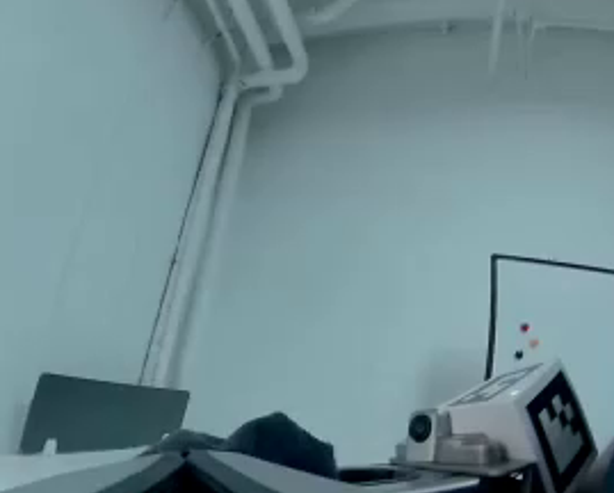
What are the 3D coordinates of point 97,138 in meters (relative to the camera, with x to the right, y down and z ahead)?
(-0.682, -0.392, 1.002)

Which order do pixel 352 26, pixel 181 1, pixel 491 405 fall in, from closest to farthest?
pixel 491 405
pixel 181 1
pixel 352 26

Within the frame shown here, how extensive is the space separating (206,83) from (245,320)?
49.22 inches

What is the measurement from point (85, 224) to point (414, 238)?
4.555 ft

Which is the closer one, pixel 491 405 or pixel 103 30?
pixel 491 405

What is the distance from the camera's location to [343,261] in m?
1.640

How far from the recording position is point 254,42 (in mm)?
1687

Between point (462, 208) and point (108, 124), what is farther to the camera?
point (462, 208)

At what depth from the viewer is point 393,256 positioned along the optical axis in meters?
1.629

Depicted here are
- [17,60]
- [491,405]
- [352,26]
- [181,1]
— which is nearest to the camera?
[491,405]

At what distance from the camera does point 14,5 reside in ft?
2.129

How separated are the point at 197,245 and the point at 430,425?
1.452 metres

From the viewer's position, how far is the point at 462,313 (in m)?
1.501

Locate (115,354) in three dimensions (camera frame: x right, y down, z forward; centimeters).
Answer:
(-70.0, 40.6, 110.1)

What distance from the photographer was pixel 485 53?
2108 mm

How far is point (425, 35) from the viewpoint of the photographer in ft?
7.277

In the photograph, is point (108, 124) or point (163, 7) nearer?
point (108, 124)

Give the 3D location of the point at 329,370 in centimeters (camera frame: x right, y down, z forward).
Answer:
(11.3, 52.4, 144.5)

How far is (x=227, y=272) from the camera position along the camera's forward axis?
1.661m

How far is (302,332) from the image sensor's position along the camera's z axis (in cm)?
152.1

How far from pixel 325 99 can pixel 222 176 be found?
79.9 centimetres

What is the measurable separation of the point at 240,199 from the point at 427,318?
1080 mm

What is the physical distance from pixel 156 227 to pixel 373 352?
41.79 inches
